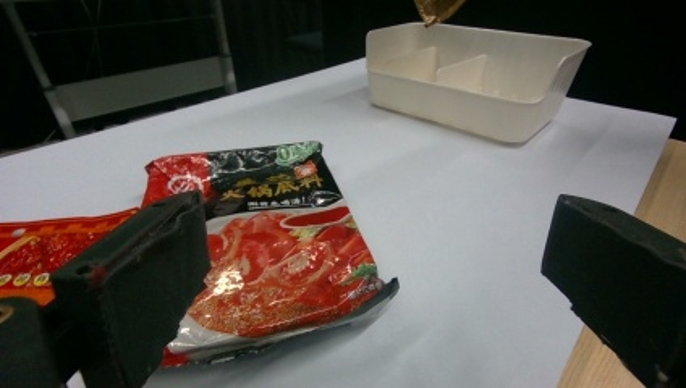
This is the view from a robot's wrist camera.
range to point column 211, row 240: 20.3 centimeters
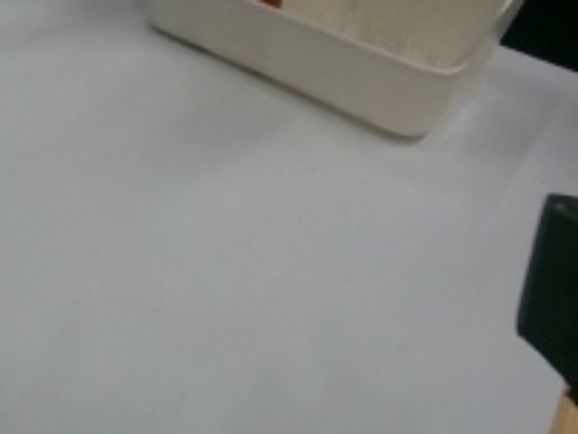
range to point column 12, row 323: 22.5 centimeters
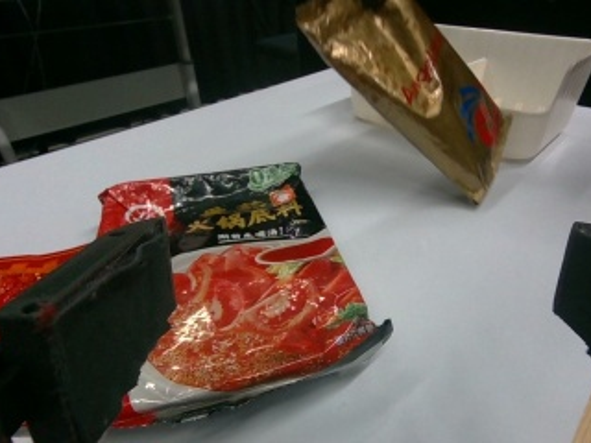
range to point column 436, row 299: 23.2 centimeters
